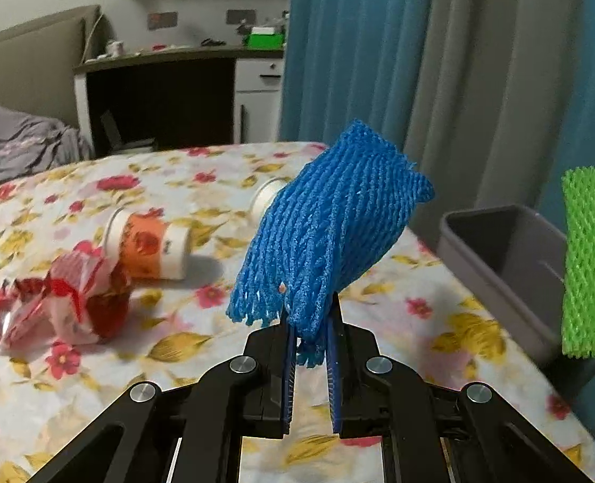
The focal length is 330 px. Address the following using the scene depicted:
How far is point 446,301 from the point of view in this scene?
0.321 m

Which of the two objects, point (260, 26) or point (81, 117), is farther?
point (260, 26)

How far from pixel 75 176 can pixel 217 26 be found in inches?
59.92

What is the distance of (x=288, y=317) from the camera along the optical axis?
0.102m

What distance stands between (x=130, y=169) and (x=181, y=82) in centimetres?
103.3

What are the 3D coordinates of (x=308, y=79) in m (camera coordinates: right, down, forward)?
(0.037, -0.575, 1.052)

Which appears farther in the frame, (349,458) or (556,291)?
(556,291)

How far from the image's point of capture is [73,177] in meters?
0.497

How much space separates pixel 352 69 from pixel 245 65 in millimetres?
659

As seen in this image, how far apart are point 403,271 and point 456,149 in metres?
0.299

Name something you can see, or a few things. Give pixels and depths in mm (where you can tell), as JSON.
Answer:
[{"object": "crumpled red-and-white wrapper", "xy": [54, 305], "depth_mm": 206}, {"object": "blue foam net", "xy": [332, 241]}, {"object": "bed", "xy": [48, 417]}, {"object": "orange-printed paper cup", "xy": [150, 247], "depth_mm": 284}]

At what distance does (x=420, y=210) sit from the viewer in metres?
0.605

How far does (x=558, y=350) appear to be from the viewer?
23.0 cm

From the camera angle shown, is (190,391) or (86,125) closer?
(190,391)

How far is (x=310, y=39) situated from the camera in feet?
3.234

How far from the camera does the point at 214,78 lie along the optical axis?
130.5 centimetres

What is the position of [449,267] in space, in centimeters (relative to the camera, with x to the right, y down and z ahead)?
(18.6, 3.4, 36.6)

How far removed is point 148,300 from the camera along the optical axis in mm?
294
